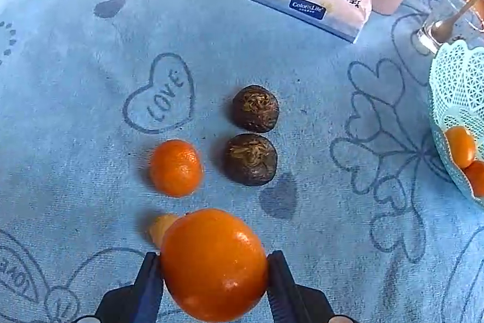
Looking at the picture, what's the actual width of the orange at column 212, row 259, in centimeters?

Approximately 3.6 cm.

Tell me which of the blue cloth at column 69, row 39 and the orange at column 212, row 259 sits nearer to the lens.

The orange.

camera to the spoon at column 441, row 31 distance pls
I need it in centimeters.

Approximately 33.3 cm.

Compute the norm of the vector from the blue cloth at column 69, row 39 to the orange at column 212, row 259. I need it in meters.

Approximately 0.273 m.

